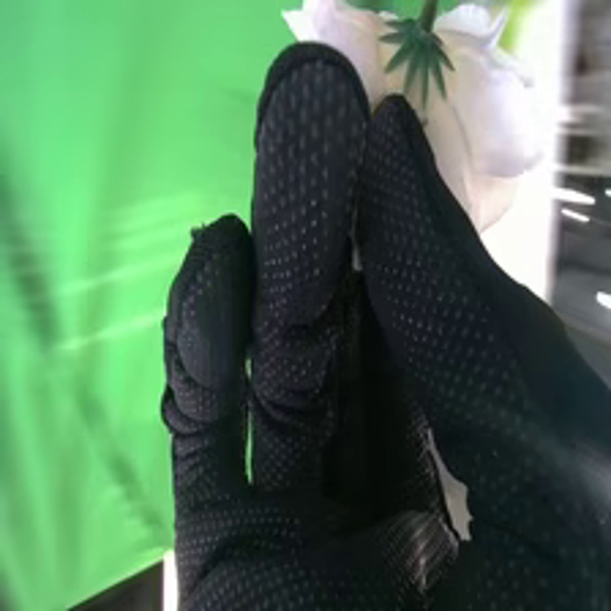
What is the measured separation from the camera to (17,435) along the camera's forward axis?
3.195 feet

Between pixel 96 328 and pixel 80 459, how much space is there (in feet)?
0.840

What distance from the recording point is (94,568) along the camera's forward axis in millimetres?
968

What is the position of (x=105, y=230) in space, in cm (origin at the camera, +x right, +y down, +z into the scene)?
(-63.0, -12.7, 94.7)

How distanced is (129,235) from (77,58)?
11.94 inches

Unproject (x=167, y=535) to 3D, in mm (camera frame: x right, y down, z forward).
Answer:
(-465, 433, 1011)

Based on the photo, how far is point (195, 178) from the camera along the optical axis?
96.9 cm

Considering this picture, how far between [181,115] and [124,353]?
1.508ft

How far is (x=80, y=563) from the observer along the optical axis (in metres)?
1.003

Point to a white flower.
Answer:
(478, 115)

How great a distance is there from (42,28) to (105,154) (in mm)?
221

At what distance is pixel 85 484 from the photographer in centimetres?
100.4

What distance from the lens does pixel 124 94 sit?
905 millimetres

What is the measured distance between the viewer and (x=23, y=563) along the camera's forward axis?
101.3cm

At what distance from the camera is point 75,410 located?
98.9 cm
